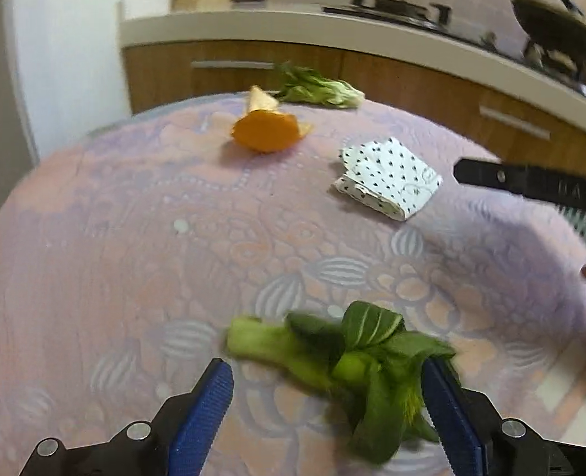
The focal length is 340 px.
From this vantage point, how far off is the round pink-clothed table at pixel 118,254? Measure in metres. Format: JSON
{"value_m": 0.204}
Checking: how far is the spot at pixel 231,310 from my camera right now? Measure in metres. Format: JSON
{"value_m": 0.179}
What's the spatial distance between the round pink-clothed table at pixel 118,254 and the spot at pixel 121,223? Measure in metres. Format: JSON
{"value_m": 0.031}
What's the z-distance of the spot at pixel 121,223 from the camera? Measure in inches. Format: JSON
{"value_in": 8.8}
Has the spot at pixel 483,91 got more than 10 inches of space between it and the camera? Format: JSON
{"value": true}
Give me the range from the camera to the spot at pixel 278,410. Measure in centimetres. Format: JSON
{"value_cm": 14.0}
